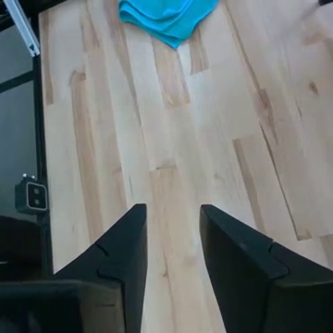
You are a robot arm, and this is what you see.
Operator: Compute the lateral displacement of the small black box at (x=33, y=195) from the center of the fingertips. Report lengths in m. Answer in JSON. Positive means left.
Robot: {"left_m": 0.200}
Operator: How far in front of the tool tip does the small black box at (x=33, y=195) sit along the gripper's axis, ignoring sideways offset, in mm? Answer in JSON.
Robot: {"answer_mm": 338}
